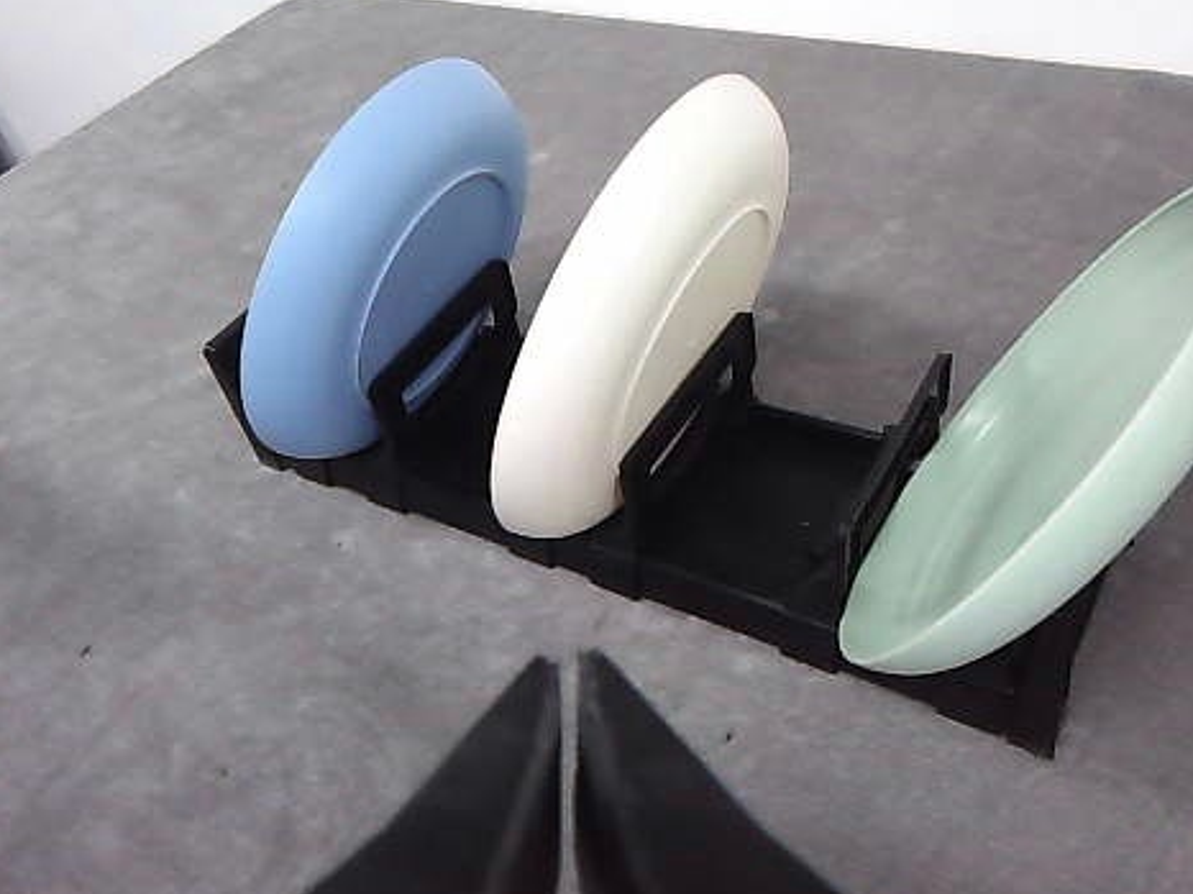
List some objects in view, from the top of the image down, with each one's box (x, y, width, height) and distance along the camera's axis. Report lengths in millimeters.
- blue plate: [241, 59, 286, 400], 478 mm
- white plate: [492, 74, 297, 464], 403 mm

